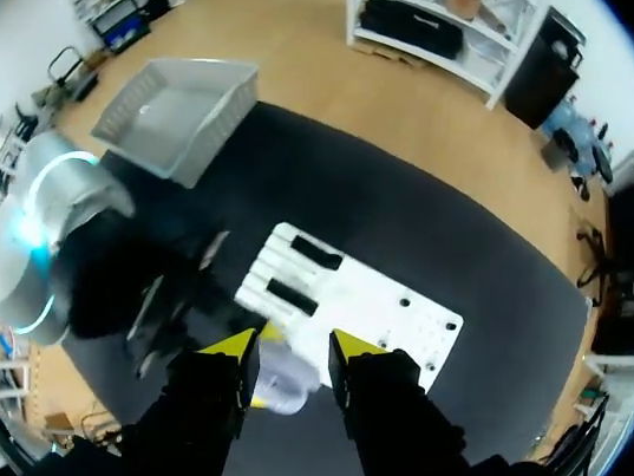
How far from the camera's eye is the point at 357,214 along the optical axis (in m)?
0.346

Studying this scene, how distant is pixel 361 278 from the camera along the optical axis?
1.044 feet

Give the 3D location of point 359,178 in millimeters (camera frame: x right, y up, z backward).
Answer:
(63, 87, -361)

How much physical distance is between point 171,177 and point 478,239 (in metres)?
0.464

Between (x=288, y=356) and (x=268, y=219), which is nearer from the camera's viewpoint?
(x=288, y=356)

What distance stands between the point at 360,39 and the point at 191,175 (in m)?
1.922

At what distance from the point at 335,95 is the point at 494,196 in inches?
43.76

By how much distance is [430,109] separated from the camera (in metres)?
1.315

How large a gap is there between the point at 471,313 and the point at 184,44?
2.863 meters

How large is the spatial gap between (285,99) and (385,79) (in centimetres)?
68.8

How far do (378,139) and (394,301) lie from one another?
115.9 centimetres

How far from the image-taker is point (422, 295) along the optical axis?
0.313m

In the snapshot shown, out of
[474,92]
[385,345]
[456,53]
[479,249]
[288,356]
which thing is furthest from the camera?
[474,92]

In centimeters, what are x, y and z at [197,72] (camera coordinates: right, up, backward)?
(-24.1, 34.7, -39.2)

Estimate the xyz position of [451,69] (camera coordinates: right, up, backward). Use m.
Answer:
(0.968, 1.193, -1.277)

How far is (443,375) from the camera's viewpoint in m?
0.282

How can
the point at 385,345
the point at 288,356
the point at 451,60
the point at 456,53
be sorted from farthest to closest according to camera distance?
the point at 451,60 → the point at 456,53 → the point at 385,345 → the point at 288,356

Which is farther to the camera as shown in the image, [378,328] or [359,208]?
[359,208]

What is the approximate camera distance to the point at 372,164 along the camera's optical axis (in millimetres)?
367

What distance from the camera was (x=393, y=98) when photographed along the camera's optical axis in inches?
52.76

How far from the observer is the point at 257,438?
0.870 feet

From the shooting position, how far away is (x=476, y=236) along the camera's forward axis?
1.085 feet
